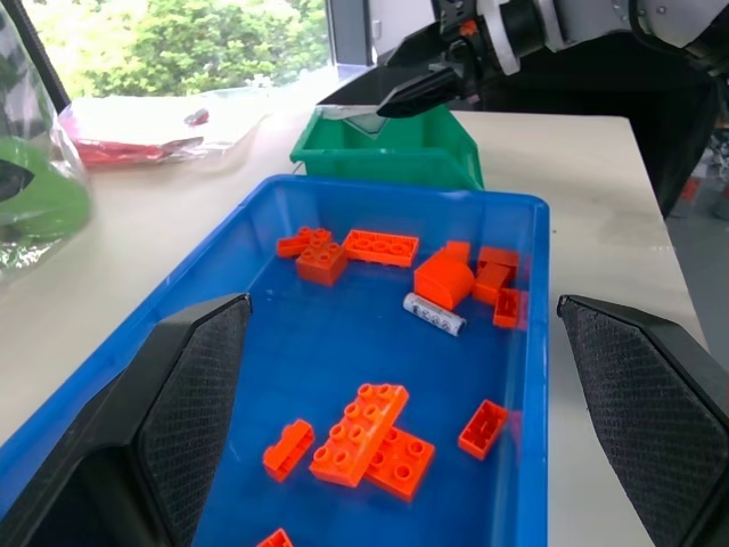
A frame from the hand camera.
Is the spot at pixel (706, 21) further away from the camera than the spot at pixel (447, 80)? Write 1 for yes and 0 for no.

0

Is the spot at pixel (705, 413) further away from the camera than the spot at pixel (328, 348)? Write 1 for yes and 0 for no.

0

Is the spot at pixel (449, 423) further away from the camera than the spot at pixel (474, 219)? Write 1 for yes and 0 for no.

0

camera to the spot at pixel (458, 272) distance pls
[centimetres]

About 30.9 cm.

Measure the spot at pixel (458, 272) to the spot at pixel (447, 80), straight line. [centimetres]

Around 15.0 cm.

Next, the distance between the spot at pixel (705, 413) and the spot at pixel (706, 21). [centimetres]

Estimated: 28.7 cm.

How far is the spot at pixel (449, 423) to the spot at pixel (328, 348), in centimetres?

They're about 9.6 cm apart.

